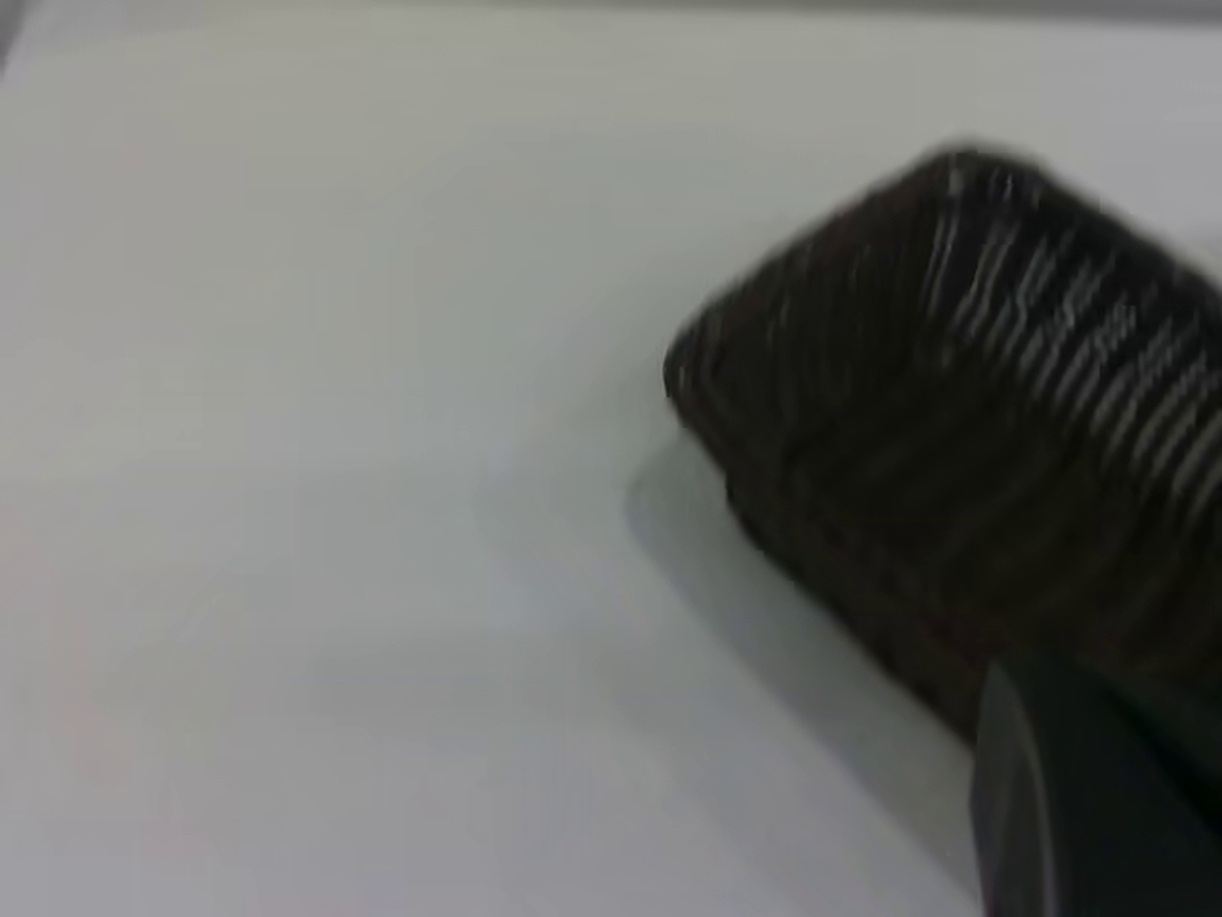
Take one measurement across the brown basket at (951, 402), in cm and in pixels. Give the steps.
Real size ≈ 19.8 cm
Opposite edges: (843, 616), (1179, 264)
Size in pixels = √((1179 - 843)² + (616 - 264)²) = 487 px
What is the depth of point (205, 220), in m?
0.58
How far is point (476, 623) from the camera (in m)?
0.47
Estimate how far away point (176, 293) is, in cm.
55.6
